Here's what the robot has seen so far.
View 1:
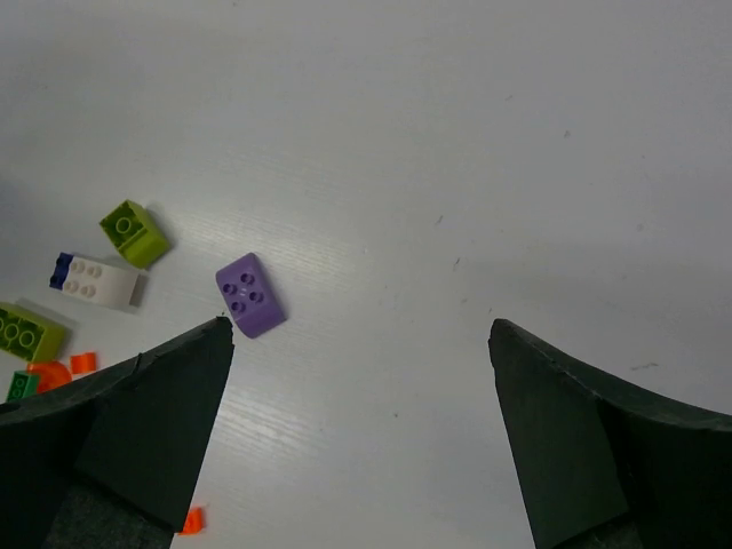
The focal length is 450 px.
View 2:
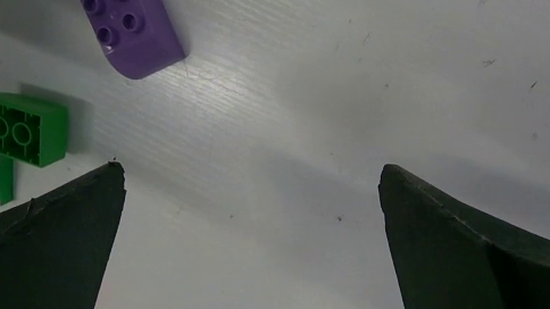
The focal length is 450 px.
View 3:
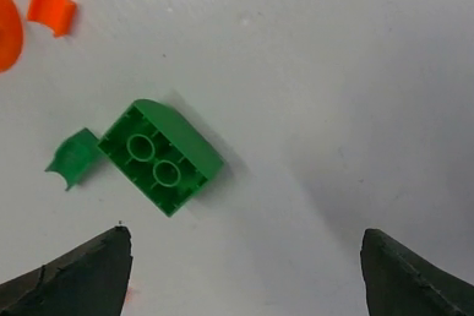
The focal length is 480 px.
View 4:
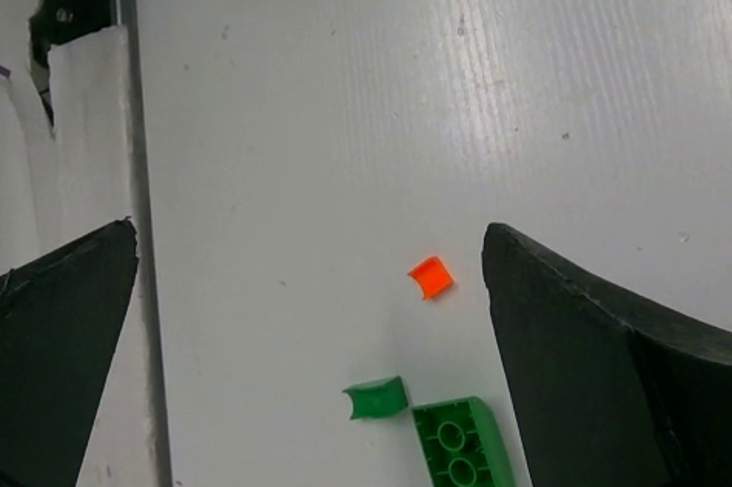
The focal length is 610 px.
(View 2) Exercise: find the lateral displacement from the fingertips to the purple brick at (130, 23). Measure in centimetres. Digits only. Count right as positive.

-6.0

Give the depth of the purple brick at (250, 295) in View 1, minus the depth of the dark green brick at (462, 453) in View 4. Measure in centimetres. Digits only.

6.8

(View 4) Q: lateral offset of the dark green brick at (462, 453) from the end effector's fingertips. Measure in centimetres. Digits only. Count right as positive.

+6.7

